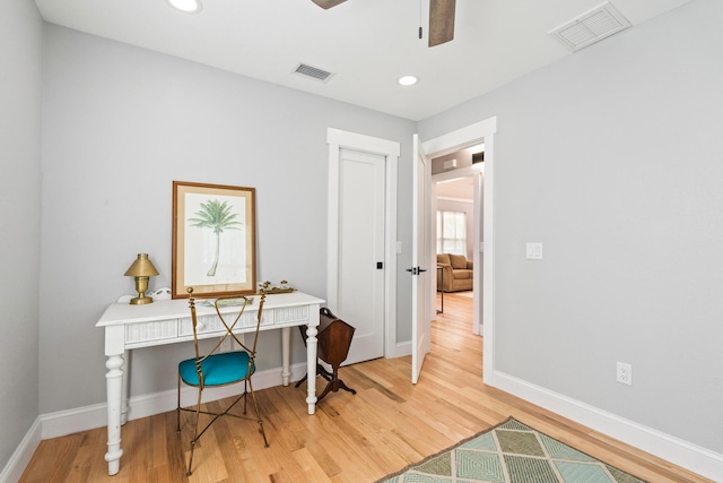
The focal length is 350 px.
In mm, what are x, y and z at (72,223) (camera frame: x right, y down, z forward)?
(-1792, -112, 2170)

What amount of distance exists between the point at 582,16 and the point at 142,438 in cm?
356

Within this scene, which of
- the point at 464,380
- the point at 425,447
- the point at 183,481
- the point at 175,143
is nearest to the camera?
the point at 183,481

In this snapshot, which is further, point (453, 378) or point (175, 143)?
point (453, 378)

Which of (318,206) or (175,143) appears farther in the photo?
(318,206)

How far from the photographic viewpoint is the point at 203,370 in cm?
200

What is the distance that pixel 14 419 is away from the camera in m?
1.71

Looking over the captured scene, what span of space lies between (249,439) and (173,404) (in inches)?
29.1

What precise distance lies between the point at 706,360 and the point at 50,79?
4030mm

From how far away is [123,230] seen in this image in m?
2.31

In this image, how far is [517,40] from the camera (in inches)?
88.5

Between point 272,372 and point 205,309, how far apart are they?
1080mm

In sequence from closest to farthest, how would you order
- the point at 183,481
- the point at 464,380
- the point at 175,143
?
the point at 183,481 < the point at 175,143 < the point at 464,380

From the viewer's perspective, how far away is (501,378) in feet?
9.30

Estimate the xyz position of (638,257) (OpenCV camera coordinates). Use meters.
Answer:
(1.65, 0.09, 2.08)

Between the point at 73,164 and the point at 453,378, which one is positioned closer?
the point at 73,164

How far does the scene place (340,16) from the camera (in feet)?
6.65

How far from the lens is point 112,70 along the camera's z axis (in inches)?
90.0

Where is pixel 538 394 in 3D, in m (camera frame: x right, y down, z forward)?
(1.30, 1.12, 2.57)

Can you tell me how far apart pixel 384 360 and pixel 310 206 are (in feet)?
5.57

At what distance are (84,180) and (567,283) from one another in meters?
3.26

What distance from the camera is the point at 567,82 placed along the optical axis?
243 cm

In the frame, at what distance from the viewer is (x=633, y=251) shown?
6.89 ft
